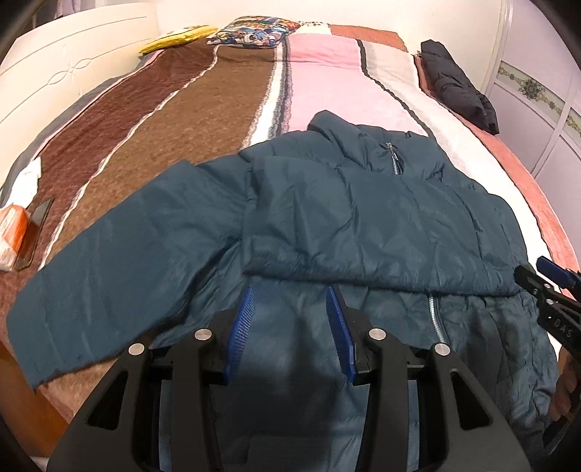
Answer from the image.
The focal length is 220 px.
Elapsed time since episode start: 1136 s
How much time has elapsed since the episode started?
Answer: 1136 seconds have elapsed since the episode started.
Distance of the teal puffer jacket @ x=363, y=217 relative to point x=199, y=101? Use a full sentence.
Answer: In the real scene, point x=199, y=101 and the teal puffer jacket @ x=363, y=217 are separated by 47.9 cm, point to point.
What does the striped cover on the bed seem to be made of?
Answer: It looks like a soft fabric.
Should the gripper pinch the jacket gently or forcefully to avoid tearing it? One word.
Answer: Gently
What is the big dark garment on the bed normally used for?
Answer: keeping someone warm outdoors
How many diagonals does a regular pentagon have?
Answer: A regular pentagon has five diagonals.
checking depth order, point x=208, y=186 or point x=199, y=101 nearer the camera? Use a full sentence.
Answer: For point x=208, y=186 versus point x=199, y=101, closer to the camera is point x=208, y=186.
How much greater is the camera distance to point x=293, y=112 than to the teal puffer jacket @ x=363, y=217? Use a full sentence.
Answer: Subtracting the depth of the teal puffer jacket @ x=363, y=217 from that of point x=293, y=112 gives 17.9 cm.
